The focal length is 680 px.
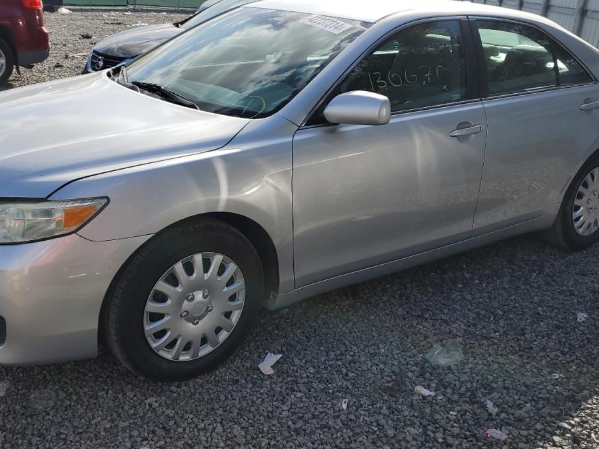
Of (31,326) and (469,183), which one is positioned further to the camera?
(469,183)

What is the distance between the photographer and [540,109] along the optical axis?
417 centimetres

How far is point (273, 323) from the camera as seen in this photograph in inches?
147

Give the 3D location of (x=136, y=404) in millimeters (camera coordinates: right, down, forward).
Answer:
(-707, 778, 2961)

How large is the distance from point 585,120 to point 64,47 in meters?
11.0

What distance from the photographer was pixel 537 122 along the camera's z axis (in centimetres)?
414

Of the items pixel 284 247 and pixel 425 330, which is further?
pixel 425 330

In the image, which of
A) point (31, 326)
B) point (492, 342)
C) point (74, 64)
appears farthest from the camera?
point (74, 64)

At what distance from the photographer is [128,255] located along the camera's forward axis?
2693 mm

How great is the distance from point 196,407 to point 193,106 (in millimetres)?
1429

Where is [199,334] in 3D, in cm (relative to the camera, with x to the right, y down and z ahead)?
(-44, 49, 304)

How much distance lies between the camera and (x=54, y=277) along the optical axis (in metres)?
2.57

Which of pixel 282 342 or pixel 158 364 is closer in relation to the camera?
pixel 158 364

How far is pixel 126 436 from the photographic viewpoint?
2.76 meters

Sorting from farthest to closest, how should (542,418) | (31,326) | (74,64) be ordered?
1. (74,64)
2. (542,418)
3. (31,326)

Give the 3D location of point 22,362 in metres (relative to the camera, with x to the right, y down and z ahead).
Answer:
(-1.09, 0.54, 2.68)

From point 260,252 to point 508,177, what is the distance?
67.1 inches

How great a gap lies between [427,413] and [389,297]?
1.08m

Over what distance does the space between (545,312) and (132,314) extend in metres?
2.50

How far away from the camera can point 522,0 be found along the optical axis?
18376 mm

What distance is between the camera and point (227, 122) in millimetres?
3123

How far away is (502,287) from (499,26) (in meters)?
1.61

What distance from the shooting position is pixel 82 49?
1275cm
